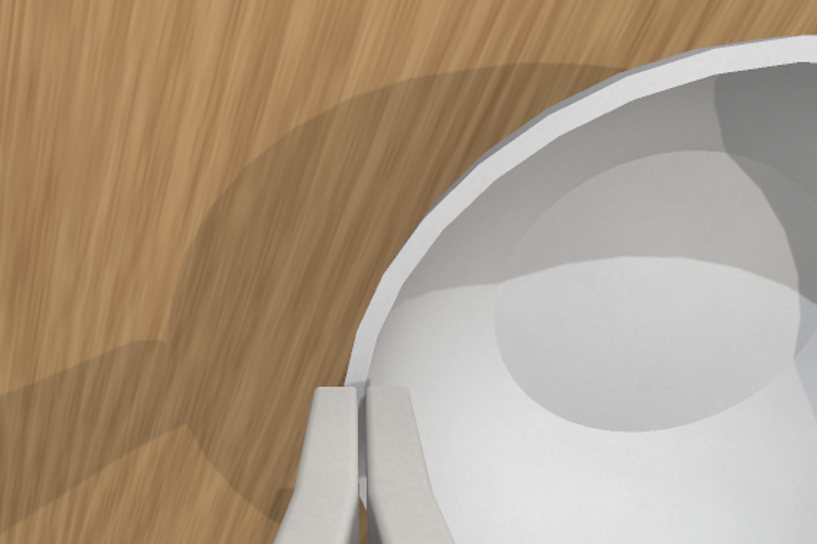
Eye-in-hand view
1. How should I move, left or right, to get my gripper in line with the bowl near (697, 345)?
Right, judging by the image.
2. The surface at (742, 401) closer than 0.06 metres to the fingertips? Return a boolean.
false
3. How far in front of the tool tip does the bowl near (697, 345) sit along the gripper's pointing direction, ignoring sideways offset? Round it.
Roughly 3 centimetres.
